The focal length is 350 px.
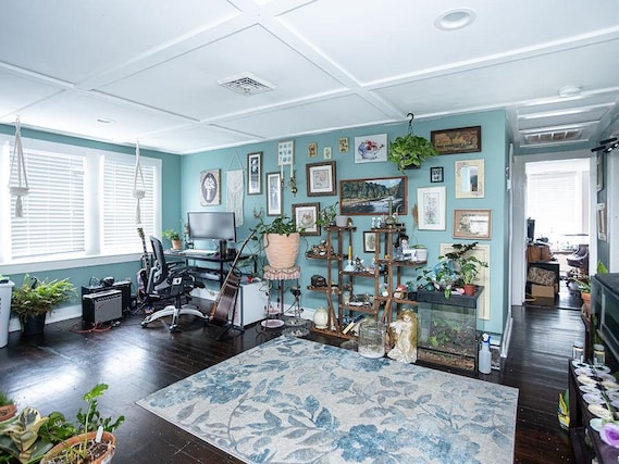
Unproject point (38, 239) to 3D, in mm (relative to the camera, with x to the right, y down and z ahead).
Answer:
(-3275, 92, 4347)

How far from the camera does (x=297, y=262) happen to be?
15.0 ft

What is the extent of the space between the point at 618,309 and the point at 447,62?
171cm

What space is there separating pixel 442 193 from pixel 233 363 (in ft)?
8.49

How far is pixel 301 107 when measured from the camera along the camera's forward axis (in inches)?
127

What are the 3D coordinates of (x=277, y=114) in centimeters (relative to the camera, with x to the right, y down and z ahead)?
(-31, -117, 348)

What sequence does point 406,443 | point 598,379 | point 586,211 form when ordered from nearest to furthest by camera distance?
point 598,379
point 406,443
point 586,211

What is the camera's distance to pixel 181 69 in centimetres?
242

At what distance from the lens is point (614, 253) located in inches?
146

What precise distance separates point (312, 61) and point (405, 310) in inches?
93.5

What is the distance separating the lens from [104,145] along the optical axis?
4888mm

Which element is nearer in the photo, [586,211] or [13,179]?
[13,179]

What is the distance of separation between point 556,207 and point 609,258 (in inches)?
194

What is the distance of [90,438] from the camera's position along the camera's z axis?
4.71ft

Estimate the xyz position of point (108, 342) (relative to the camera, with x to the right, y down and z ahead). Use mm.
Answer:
(-2087, 1153, 3703)

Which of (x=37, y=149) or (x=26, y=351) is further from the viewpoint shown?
(x=37, y=149)

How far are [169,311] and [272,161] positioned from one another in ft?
7.60

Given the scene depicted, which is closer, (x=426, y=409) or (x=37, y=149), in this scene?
(x=426, y=409)

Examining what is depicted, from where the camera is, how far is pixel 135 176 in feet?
15.5

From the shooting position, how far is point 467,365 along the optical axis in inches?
117

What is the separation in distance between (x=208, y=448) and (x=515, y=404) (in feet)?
6.70

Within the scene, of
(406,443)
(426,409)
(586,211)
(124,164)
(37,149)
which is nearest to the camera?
(406,443)

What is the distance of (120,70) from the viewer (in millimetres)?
2452
